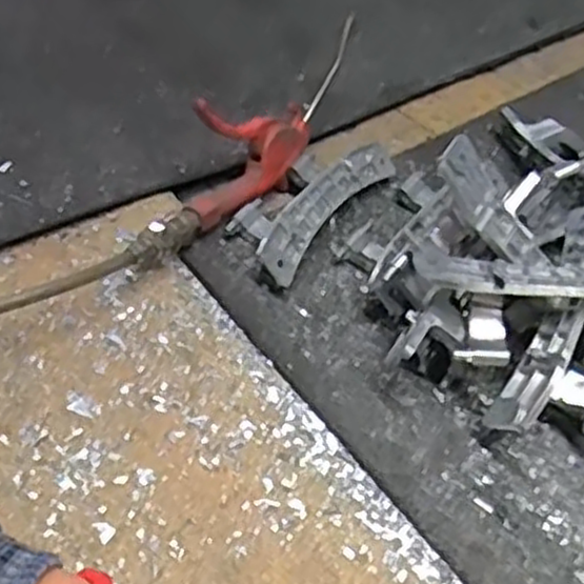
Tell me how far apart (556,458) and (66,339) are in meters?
0.298

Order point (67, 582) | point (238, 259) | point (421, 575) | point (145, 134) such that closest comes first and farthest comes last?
point (67, 582), point (421, 575), point (238, 259), point (145, 134)

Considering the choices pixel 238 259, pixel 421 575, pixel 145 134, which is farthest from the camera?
pixel 145 134

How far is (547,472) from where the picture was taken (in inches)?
17.93

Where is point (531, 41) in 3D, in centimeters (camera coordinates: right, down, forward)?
(22.3, -23.3, 76.3)

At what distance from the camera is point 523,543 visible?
16.49 inches

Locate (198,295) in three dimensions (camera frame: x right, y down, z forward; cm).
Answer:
(-6.1, 0.2, 51.7)

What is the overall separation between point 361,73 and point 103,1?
247 mm

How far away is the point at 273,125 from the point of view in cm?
56.8

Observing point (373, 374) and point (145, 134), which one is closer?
point (373, 374)

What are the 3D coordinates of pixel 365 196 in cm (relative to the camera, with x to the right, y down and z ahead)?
(5.4, -7.1, 59.7)

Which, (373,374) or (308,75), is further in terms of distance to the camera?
(308,75)

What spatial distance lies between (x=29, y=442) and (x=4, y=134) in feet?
0.885

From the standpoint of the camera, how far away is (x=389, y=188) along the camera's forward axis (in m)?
0.604

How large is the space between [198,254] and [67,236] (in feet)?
0.300

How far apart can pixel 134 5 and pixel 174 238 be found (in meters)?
0.325

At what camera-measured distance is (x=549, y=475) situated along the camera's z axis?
0.455 meters

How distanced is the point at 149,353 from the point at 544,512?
243 mm

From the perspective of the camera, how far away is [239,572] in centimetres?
39.3

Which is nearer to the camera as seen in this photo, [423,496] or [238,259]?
[423,496]

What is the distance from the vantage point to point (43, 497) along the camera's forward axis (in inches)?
16.14

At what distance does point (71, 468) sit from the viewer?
1.388 ft

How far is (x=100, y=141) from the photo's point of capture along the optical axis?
1.952 feet
